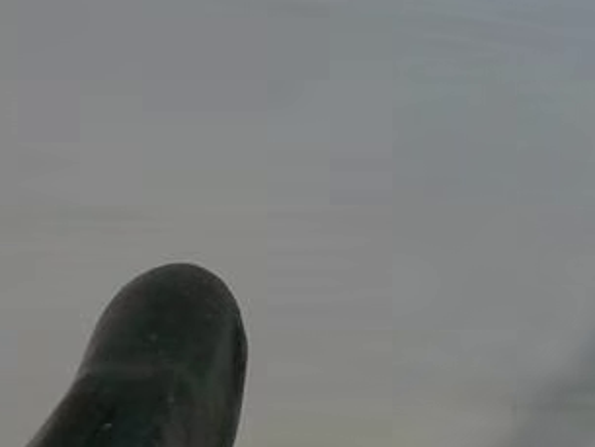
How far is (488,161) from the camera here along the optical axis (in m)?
0.214

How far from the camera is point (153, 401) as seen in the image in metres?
0.071

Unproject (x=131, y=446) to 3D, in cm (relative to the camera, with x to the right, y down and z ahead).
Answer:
(-1.4, 1.8, 6.6)

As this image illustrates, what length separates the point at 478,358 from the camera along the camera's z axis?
0.798 feet

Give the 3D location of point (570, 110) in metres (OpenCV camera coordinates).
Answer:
(0.073, -0.031, 0.208)

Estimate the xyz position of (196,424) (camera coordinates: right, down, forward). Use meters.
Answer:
(-0.010, 0.020, 0.077)

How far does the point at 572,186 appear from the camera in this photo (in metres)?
0.219

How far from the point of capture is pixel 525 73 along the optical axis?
203mm

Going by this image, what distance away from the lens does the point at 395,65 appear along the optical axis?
0.659 ft

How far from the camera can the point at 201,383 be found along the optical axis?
0.080 metres

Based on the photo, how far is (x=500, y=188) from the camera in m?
0.218

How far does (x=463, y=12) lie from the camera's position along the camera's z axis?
196mm
